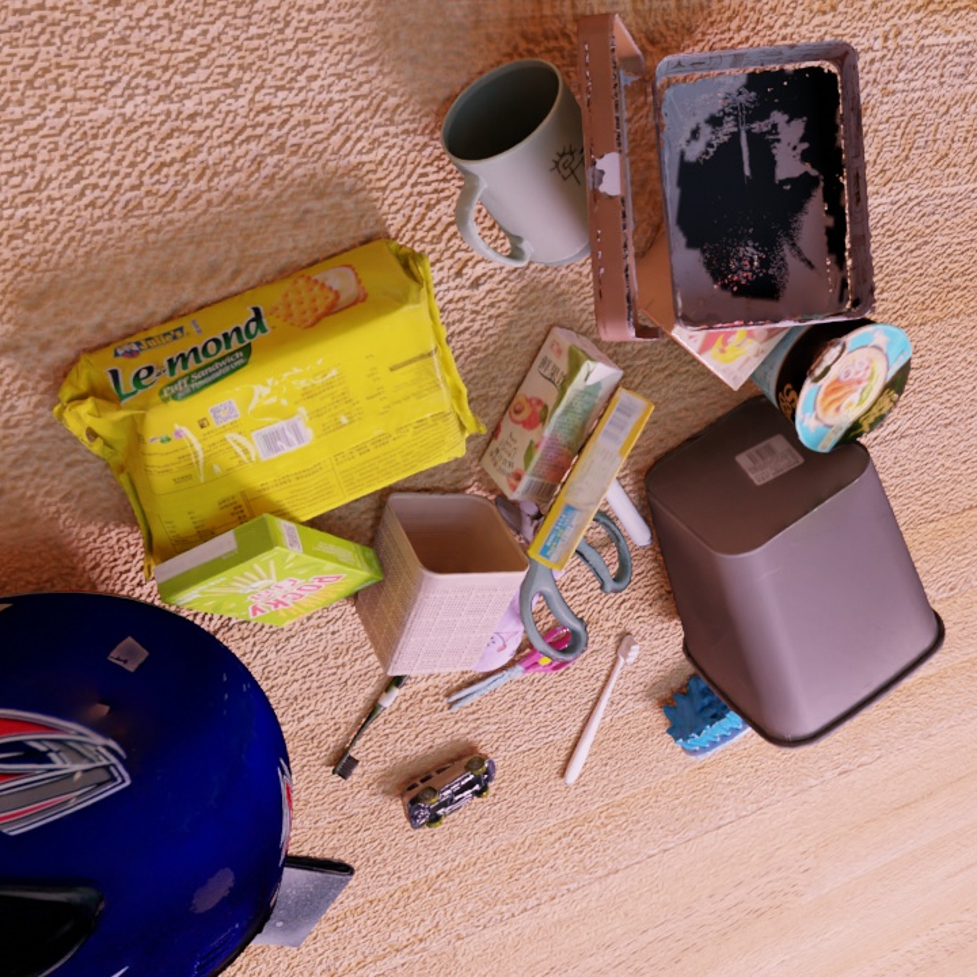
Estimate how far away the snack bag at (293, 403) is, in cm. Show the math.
Edges: (55, 417), (430, 269)
Actual size across the view ~ 25.6 cm
Apparent size = sqrt((430 - 55)**2 + (417 - 269)**2) = 403 px
Focal length ~ 1250 px
Depth = focal length * actual size / apparent size = 1250 * 25.6 / 403 = 79.4 cm
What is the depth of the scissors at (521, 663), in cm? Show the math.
Edges: (450, 709), (569, 630)
Actual size across the view ~ 12.5 cm
Apparent size = sqrt((569 - 450)**2 + (709 - 630)**2) = 143 px
Depth = focal length * actual size / apparent size = 1250 * 12.5 / 143 = 109.3 cm
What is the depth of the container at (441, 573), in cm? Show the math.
Edges: (443, 494), (443, 674)
Actual size across the view ~ 13.3 cm
Apparent size = 674 - 494 = 180 px
Depth = focal length * actual size / apparent size = 1250 * 13.3 / 180 = 92.4 cm
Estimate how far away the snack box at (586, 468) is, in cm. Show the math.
Edges: (638, 394), (541, 563)
Actual size across the view ~ 14.6 cm
Apparent size = sqrt((638 - 541)**2 + (563 - 394)**2) = 195 px
Depth = focal length * actual size / apparent size = 1250 * 14.6 / 195 = 93.6 cm
